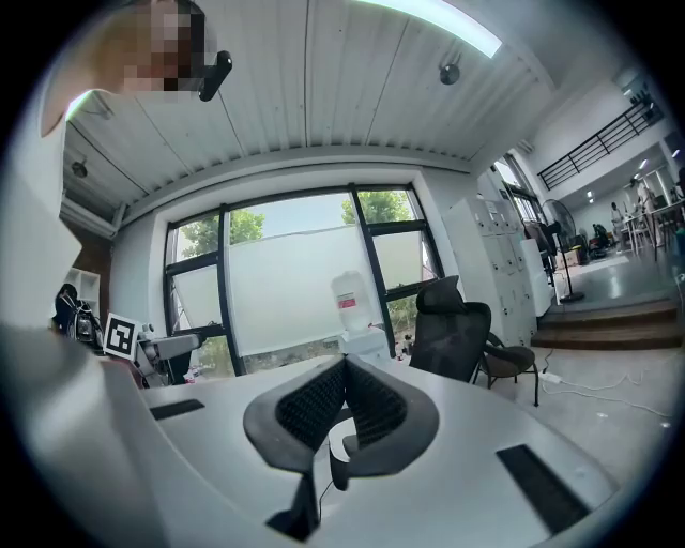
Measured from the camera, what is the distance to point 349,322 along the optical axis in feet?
3.895

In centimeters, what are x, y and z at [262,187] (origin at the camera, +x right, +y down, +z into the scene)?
(-100.0, -102.3, 167.7)

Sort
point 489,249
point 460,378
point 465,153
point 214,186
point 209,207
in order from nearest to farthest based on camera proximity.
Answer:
point 460,378 < point 489,249 < point 214,186 < point 209,207 < point 465,153

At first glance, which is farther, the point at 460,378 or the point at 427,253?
the point at 427,253

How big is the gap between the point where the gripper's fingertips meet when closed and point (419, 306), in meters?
0.870

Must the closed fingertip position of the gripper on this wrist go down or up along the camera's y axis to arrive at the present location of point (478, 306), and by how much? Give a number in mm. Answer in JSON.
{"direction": "down", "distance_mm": 73}

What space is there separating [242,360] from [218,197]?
6.271 ft

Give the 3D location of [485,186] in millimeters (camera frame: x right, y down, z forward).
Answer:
(2551, -1589, 2203)

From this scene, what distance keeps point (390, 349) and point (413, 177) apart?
2336 mm

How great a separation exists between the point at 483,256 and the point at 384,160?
5.339 feet

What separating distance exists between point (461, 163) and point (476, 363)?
10.109 ft

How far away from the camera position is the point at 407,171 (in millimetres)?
1941

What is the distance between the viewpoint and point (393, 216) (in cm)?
214.4

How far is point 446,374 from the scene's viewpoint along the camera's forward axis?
0.550 m

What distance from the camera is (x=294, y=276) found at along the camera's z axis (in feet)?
5.703

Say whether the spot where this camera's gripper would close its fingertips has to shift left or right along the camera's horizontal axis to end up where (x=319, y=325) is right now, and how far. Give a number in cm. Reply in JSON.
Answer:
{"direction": "left", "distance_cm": 28.2}

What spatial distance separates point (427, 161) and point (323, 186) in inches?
59.95

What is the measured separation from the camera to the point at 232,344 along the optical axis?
1403mm

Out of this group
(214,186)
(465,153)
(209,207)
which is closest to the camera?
(214,186)

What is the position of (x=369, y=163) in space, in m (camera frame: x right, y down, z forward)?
(0.298, -1.400, 1.813)

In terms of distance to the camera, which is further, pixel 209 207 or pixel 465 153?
pixel 465 153

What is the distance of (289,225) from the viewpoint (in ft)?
6.076

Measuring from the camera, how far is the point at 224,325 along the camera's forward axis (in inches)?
56.06

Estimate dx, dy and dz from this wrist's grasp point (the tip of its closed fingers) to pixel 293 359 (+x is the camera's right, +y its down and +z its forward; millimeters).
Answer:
(-558, 873, 1469)

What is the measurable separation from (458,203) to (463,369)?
1.707 m

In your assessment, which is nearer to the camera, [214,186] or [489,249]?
[489,249]

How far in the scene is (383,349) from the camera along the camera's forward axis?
43.63 inches
